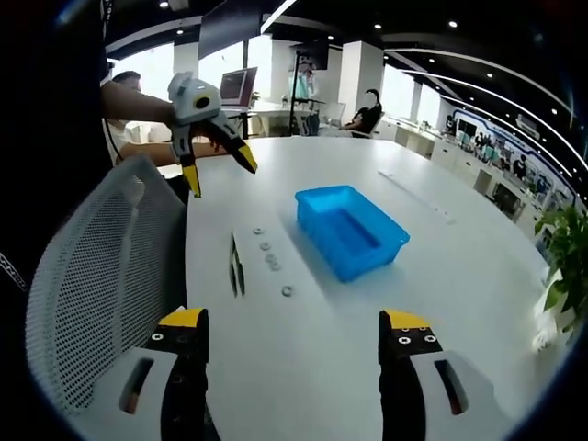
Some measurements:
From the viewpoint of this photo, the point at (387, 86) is 136.3in away.
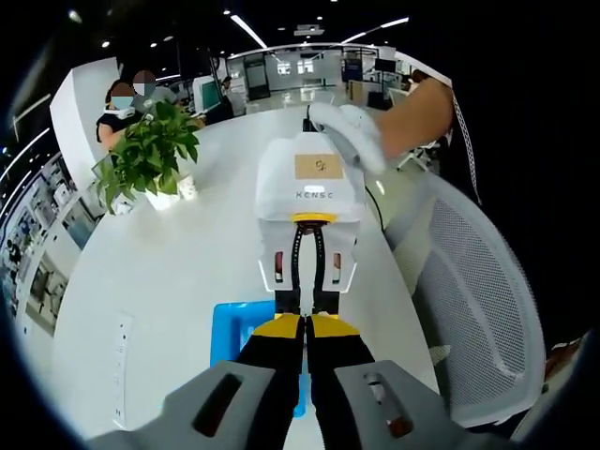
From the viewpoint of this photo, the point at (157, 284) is 13.6in away.
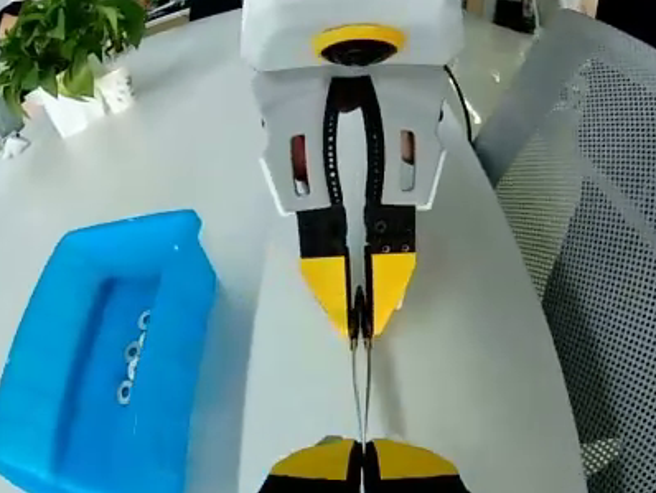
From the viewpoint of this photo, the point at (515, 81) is 10.0in away.
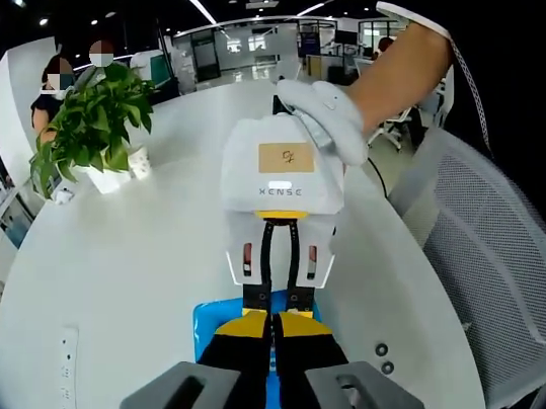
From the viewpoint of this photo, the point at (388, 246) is 11.0in away.
